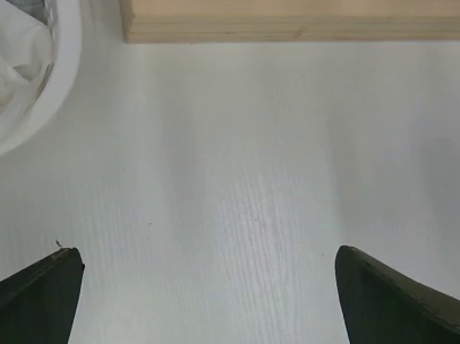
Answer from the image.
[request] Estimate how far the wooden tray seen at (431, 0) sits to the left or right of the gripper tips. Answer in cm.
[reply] My estimate is 16.8 cm right.
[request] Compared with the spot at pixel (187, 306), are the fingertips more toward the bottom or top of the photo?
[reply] The fingertips are nearer the top of the photo than the spot at pixel (187, 306).
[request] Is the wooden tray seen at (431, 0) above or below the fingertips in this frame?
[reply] The wooden tray seen at (431, 0) appears above the fingertips in the frame.
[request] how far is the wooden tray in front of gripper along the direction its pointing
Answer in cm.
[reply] 24.9 cm forward.
